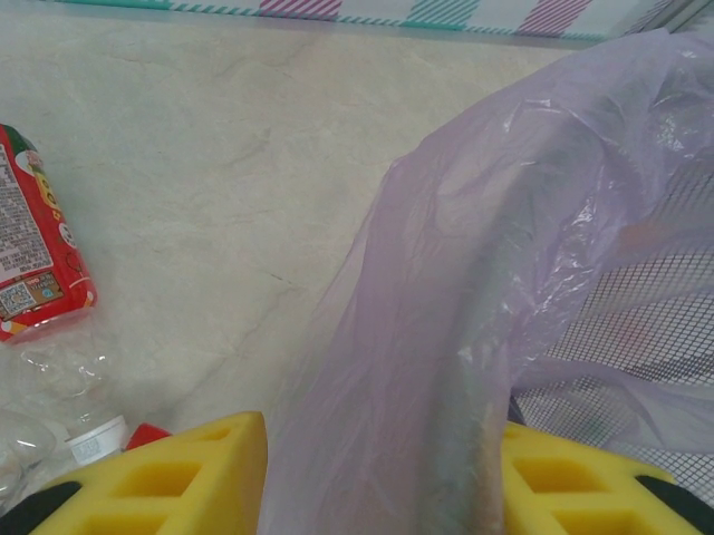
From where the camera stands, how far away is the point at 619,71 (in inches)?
4.16

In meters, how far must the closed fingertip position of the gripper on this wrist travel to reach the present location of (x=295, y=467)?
0.246

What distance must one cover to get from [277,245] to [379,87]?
215mm

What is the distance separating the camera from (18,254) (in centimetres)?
24.0

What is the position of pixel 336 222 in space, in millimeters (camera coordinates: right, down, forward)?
(-13, -41, 386)

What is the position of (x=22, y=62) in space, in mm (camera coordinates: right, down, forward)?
(-257, -162, 340)

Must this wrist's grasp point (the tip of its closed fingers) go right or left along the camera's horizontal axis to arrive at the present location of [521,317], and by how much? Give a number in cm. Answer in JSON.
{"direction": "right", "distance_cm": 2.9}

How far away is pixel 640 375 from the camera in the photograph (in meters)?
0.242

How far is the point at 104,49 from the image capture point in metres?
0.366

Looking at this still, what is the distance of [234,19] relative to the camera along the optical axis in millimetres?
427

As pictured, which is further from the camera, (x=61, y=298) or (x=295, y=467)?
(x=295, y=467)

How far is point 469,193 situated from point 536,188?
0.014m

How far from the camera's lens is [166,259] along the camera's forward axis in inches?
12.91

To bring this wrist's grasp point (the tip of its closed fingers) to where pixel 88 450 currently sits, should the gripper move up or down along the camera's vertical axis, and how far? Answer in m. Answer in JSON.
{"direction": "down", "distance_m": 0.071}

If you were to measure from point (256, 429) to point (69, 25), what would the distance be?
0.425 m

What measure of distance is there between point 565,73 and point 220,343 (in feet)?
0.917

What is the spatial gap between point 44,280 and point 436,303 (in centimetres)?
24.8

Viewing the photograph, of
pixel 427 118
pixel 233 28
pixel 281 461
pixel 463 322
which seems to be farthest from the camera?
pixel 427 118

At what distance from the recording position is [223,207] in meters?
0.356

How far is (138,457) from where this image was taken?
70mm

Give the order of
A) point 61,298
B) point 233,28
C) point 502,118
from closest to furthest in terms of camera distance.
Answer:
1. point 502,118
2. point 61,298
3. point 233,28

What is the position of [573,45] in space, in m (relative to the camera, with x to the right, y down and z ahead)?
(0.320, -0.321, 0.620)

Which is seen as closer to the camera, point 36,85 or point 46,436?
point 46,436

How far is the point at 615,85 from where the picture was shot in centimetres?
10.3

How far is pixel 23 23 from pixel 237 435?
0.430 meters

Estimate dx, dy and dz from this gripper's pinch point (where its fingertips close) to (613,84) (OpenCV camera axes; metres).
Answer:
(0.062, -0.079, 0.010)

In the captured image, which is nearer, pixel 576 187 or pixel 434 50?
pixel 576 187
